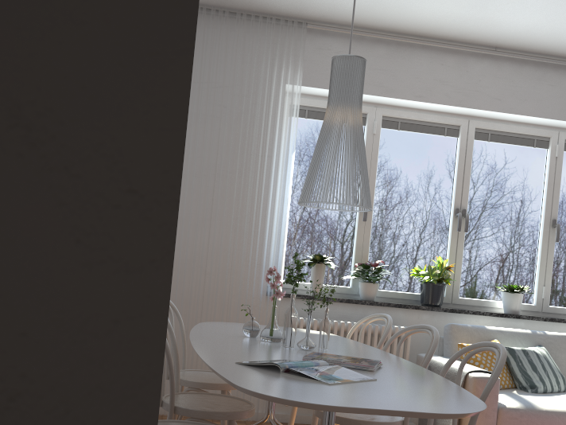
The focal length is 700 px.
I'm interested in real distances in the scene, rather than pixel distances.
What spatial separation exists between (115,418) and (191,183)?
15.4 feet

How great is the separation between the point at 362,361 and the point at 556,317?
344 cm

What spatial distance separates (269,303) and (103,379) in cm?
471

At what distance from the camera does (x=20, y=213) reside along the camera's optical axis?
0.32 m

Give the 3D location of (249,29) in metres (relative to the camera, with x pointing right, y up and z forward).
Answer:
(-0.24, 1.29, 5.10)

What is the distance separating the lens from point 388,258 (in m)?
5.52

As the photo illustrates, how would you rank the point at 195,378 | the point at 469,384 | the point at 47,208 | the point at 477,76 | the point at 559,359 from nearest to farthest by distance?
the point at 47,208, the point at 195,378, the point at 469,384, the point at 559,359, the point at 477,76

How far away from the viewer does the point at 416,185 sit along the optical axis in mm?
5594

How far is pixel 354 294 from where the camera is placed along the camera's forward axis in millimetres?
5416

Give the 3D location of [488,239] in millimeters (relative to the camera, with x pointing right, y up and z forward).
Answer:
(1631, -215, 5668)

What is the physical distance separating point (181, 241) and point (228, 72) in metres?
1.25

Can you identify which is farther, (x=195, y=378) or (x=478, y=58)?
(x=478, y=58)

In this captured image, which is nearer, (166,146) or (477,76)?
(166,146)

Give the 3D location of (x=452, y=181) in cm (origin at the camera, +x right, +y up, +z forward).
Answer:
(134, 24, 565)

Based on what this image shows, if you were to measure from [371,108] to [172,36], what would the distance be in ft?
17.4

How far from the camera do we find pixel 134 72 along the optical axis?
33 centimetres

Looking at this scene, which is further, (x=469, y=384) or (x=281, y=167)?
(x=281, y=167)

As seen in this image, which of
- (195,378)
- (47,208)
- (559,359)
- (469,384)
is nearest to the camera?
(47,208)

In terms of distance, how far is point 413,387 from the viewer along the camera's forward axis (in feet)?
7.38

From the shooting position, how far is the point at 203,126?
4.99 m

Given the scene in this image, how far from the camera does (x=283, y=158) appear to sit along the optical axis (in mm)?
5072

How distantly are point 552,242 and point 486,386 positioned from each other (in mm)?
3674

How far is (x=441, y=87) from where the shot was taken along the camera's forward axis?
5.40 metres
